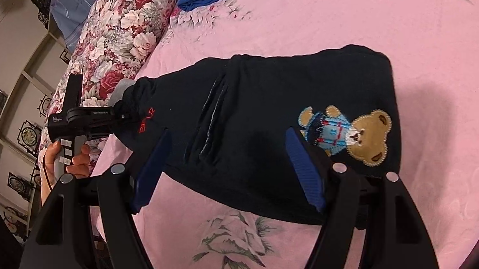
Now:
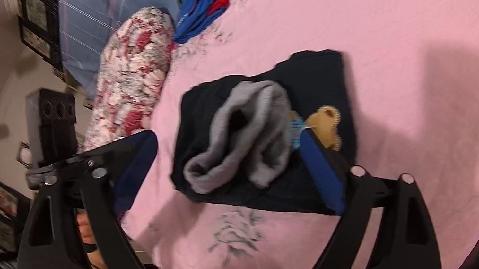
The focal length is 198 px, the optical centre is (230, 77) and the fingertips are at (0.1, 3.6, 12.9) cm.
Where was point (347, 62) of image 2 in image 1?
[391, 72]
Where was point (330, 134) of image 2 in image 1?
[379, 142]
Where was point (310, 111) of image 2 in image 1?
[360, 112]
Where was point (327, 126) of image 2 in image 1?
[377, 132]
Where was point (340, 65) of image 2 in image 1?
[390, 72]
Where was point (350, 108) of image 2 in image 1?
[399, 118]
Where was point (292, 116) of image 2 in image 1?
[333, 112]
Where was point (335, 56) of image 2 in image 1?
[387, 61]
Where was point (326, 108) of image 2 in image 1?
[380, 113]
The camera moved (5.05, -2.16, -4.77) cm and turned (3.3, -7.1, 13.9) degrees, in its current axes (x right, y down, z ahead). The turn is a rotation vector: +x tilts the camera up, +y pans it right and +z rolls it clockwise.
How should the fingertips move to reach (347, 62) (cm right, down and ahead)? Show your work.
Match in image 1: (391, 72)
Lens distortion: too large to triangulate
Depth by eye ≈ 17.5 cm
Right of the camera ≈ 11.9 cm
Down from the camera ≈ -1.5 cm
Offset = (right, down, depth) - fingertips = (11.9, -1.5, 17.5) - (0.1, 3.6, 12.9) = (11.8, -5.1, 4.6) cm
Would the fingertips close on that exact spot? no
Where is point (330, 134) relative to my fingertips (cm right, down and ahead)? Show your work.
Match in image 1: (379, 142)
Lens distortion: too large to triangulate
Depth by eye ≈ 13.7 cm
Right of the camera ≈ 7.8 cm
Down from the camera ≈ 4.5 cm
Offset = (right, down, depth) - fingertips = (7.8, 4.5, 13.7) - (0.1, 3.6, 12.9) = (7.7, 0.9, 0.8) cm
Would the fingertips close on that exact spot? no
